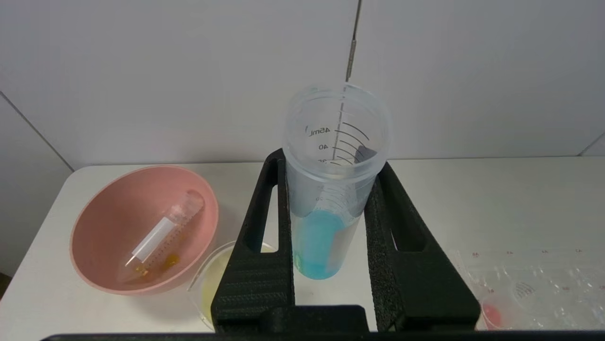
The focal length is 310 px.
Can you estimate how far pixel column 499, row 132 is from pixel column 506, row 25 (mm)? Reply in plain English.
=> About 176mm, straight-line.
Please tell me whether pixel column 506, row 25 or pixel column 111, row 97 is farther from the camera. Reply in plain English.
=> Pixel column 111, row 97 lies farther out.
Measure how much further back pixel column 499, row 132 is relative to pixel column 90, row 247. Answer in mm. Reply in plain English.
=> Approximately 118mm.
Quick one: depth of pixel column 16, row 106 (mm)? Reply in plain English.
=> Roughly 367mm from the viewpoint.
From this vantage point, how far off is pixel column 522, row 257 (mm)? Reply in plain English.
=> The depth is 386mm.
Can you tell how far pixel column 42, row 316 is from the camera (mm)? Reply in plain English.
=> 339mm, roughly.
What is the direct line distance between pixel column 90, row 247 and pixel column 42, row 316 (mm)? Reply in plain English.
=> Looks like 107mm.
